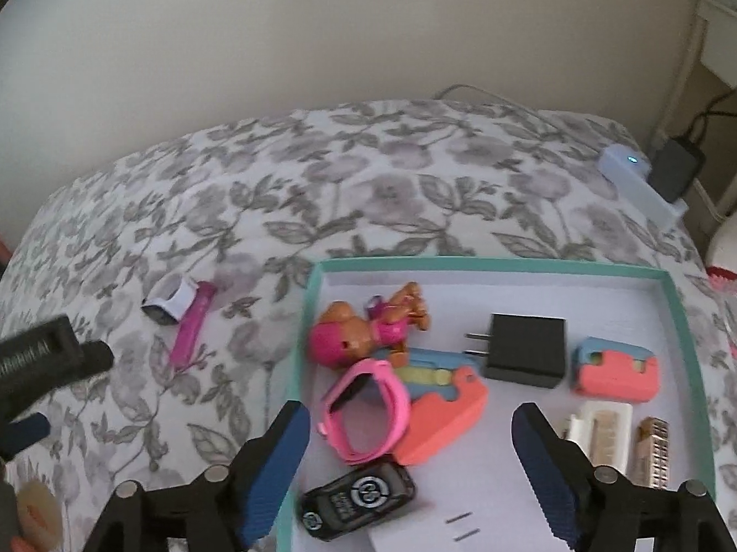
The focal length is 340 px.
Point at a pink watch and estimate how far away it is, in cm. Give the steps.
Pixel: (394, 392)
Opposite edges: (338, 379), (394, 445)
Size in pixels = sqrt((394 - 338)^2 + (445 - 379)^2) = 87 px
Physical size: about 5.0 cm
Depth = focal length * physical size / size in pixels = 340 * 5.0 / 87 = 19.5 cm
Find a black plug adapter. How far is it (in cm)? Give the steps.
Pixel: (526, 348)
Opposite edges: (513, 382), (519, 315)
Size in pixels = sqrt((519 - 513)^2 + (382 - 315)^2) = 67 px
Physical size: about 4.4 cm
Depth = focal length * physical size / size in pixels = 340 * 4.4 / 67 = 22.3 cm
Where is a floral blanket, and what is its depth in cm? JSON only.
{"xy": [240, 205], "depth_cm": 32.7}
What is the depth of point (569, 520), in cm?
6.3
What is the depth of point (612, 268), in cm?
23.8
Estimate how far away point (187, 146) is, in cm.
41.4
